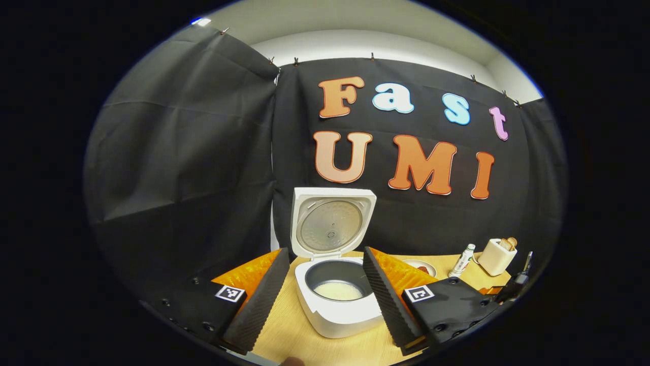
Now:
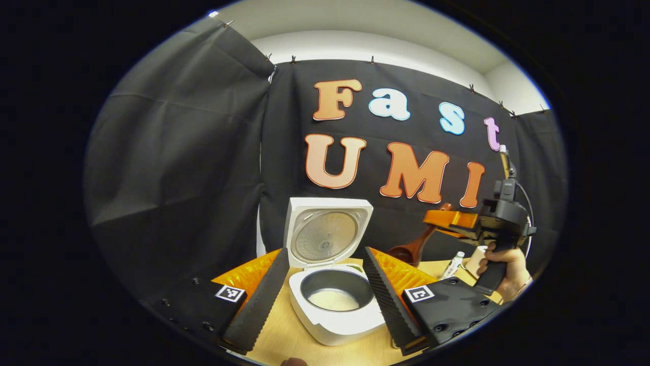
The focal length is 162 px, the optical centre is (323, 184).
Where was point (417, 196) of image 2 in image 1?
[426, 188]
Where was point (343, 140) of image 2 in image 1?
[350, 135]
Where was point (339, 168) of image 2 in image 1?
[348, 162]
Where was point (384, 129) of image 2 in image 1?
[389, 123]
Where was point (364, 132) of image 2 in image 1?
[369, 126]
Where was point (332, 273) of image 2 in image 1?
[338, 263]
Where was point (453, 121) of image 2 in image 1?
[457, 111]
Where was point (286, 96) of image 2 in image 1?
[292, 96]
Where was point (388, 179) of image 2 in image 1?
[396, 171]
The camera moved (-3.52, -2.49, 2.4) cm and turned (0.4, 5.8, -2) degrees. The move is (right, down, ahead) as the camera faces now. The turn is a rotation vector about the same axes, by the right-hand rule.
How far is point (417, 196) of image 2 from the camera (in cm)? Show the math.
In image 1: (426, 188)
Lens distortion: too large to triangulate
Depth by eye ~ 76.9 cm
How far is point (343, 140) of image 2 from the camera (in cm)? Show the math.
In image 1: (350, 135)
Lens distortion: too large to triangulate
Depth by eye ~ 81.8 cm
